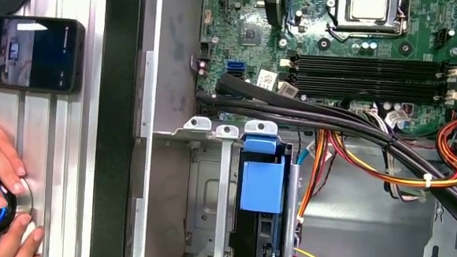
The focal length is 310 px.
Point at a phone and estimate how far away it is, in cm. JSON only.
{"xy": [38, 54], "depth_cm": 33.7}
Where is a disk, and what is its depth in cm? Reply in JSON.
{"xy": [256, 229], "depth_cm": 17.0}
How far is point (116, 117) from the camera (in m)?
0.16
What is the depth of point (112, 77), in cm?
15.6
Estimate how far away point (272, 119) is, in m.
0.23
